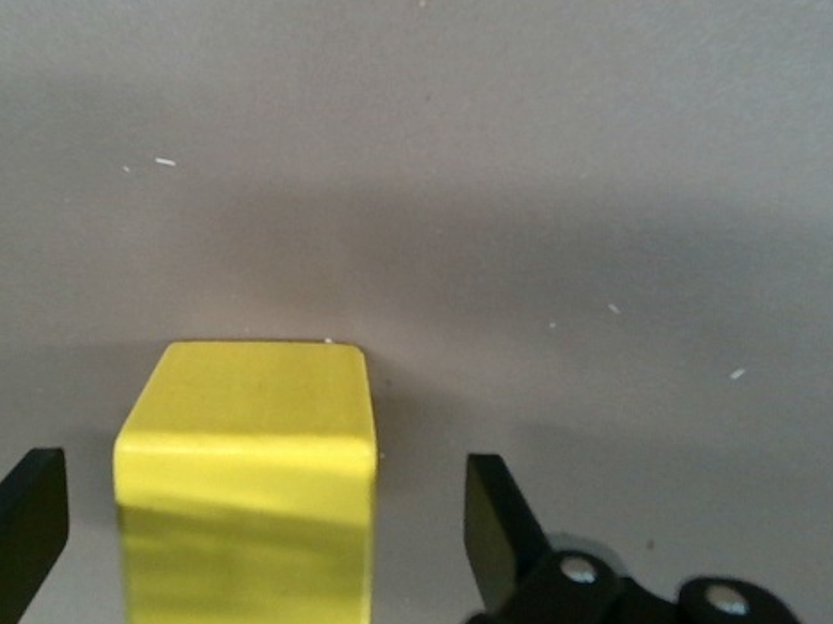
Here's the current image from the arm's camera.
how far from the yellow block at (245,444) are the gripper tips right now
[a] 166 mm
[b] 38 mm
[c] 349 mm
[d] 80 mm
[b] 38 mm
